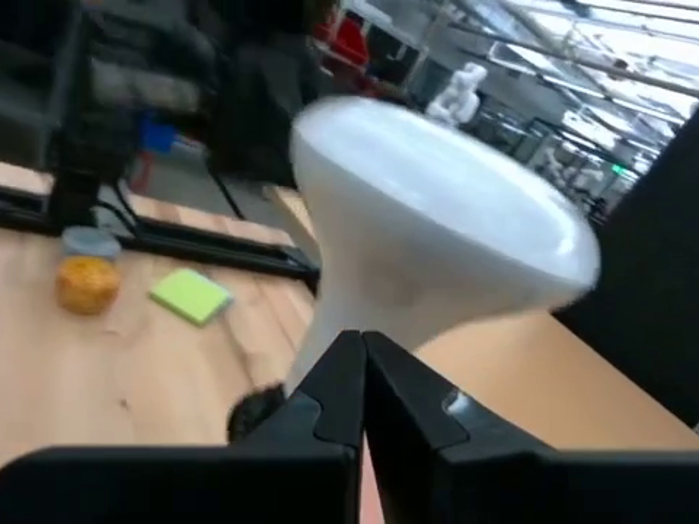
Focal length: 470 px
i need the depth for the point at (651, 354)
Use cm.
115.9 cm
How far does the camera sit from the point at (664, 309)? Use cm.
115.7 cm
how far between the point at (47, 443) and the point at (69, 352)
Use cm.
10.0 cm
For the log: distance between the point at (664, 309) and the point at (651, 354)? Use cm.
11.1 cm
In this picture, how far from the camera is the point at (271, 112)? Use cm.
21.2 cm
How much more distant from the viewpoint is the point at (463, 101) than the point at (69, 352)? Use cm.
292.2 cm
